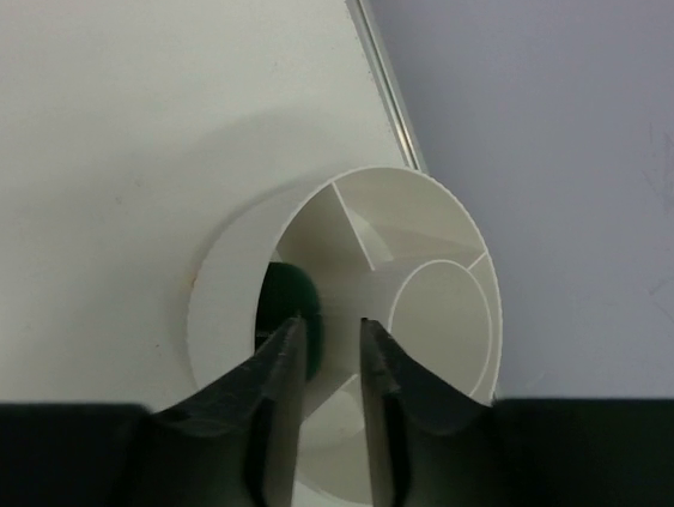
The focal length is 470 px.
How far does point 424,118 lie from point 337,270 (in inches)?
9.05

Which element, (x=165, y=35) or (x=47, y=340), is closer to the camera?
(x=47, y=340)

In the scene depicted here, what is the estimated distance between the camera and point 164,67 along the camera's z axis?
24.5cm

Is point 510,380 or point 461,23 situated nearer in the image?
point 461,23

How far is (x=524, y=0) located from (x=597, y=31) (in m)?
0.05

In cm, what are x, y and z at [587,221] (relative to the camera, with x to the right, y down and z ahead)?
(18.0, -2.3, 34.1)

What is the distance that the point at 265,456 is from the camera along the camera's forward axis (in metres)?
0.08

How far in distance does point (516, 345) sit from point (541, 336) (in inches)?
1.11

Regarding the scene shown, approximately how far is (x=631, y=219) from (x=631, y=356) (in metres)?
0.11

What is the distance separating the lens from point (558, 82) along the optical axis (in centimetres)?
31.7

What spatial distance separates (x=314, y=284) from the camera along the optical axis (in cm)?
21.6

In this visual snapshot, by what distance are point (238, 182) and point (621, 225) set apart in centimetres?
26.0

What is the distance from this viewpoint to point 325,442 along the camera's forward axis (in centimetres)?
25.1

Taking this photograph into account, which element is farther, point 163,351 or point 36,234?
point 163,351

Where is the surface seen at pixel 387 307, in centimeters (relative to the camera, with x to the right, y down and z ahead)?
(1.8, 2.0, 17.4)

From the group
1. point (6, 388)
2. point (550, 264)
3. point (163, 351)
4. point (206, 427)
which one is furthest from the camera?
point (550, 264)

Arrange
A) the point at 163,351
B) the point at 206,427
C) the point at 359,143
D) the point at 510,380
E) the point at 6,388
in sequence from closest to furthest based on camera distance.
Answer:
the point at 206,427 < the point at 6,388 < the point at 163,351 < the point at 359,143 < the point at 510,380

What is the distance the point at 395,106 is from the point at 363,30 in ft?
0.20

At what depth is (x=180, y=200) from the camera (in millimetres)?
245

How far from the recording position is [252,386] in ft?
0.29

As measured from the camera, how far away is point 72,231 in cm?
21.3

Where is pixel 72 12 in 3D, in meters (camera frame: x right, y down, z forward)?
(-0.124, -0.113, 0.219)

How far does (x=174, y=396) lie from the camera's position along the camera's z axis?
0.773 ft
